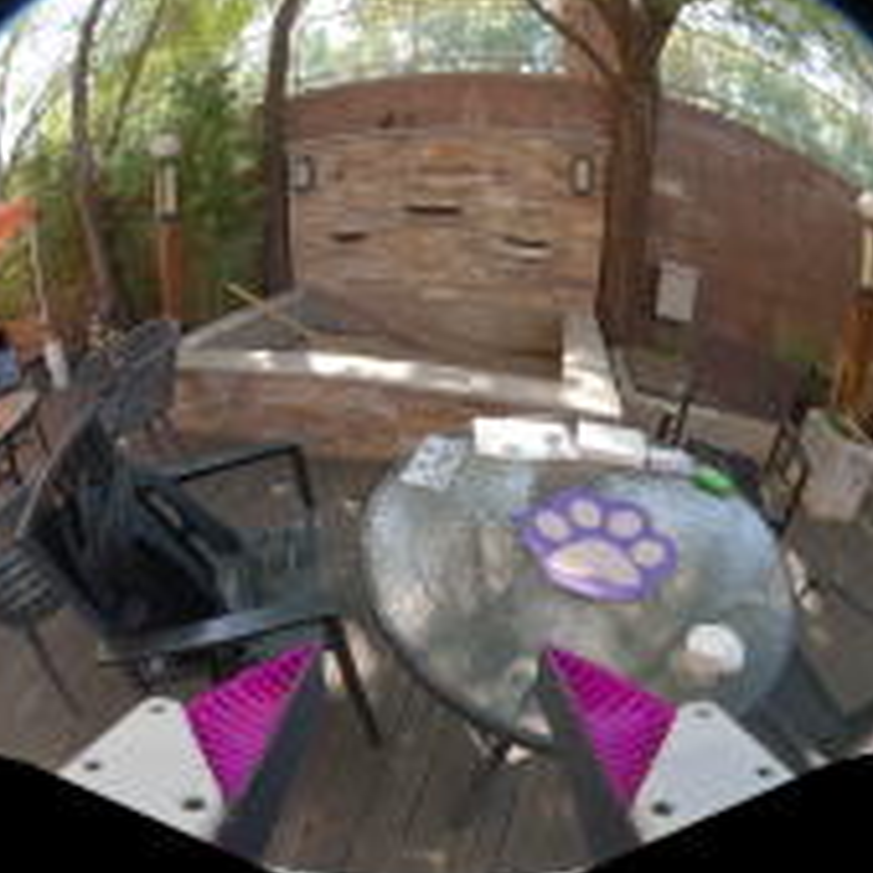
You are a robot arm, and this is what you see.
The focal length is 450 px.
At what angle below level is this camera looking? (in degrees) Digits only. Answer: 28
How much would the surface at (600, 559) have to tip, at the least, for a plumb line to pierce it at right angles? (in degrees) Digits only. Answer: 1
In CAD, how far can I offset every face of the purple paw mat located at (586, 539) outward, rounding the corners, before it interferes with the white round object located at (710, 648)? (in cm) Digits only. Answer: 9.9
